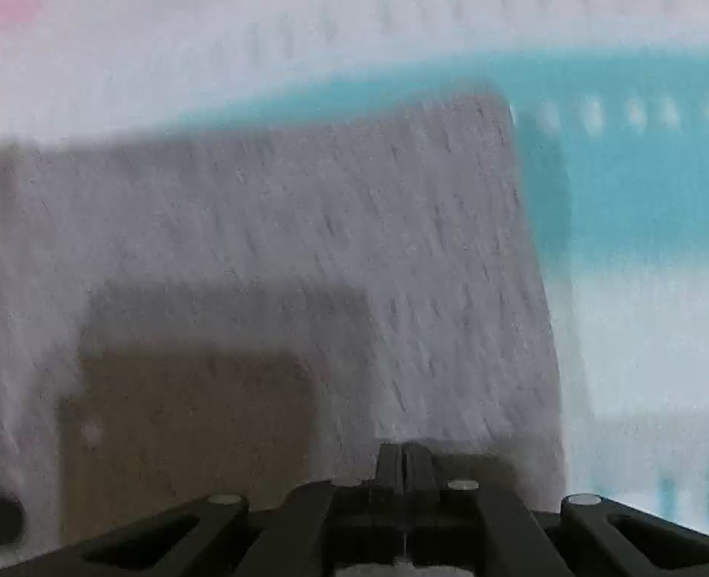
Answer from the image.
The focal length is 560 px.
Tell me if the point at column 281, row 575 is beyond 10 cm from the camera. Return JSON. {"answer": false}
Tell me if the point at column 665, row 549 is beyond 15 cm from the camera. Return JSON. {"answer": false}
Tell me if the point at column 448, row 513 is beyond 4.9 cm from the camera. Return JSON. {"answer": true}
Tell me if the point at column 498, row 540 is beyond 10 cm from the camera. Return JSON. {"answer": false}
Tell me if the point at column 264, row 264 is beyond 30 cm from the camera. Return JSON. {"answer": false}
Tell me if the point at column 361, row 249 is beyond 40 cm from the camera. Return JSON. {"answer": false}
